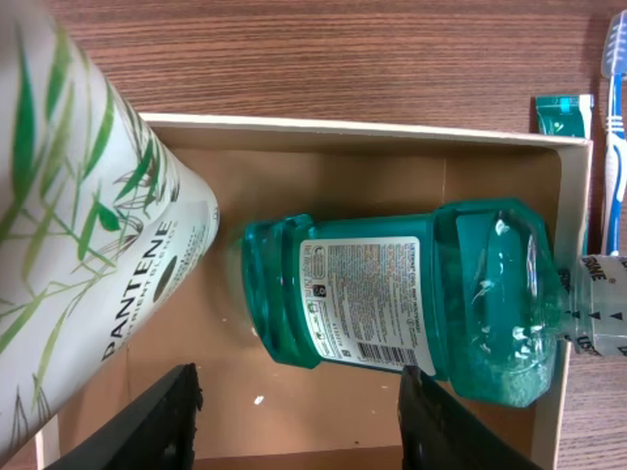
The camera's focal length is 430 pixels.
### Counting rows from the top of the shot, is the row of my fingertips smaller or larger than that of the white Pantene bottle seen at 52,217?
The row number is larger for the fingertips.

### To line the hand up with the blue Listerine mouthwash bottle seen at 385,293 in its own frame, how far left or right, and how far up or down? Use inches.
In the tool frame, pointing the fingers straight at the blue Listerine mouthwash bottle seen at 385,293 calls for a shift of 1.3 inches to the right and 0.8 inches down.

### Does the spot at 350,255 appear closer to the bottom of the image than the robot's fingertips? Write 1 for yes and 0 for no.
0.

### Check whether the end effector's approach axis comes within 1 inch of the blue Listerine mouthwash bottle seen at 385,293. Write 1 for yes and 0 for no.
0

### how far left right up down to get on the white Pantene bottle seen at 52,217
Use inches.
1.2 inches to the left and 2.0 inches up to line up with the white Pantene bottle seen at 52,217.

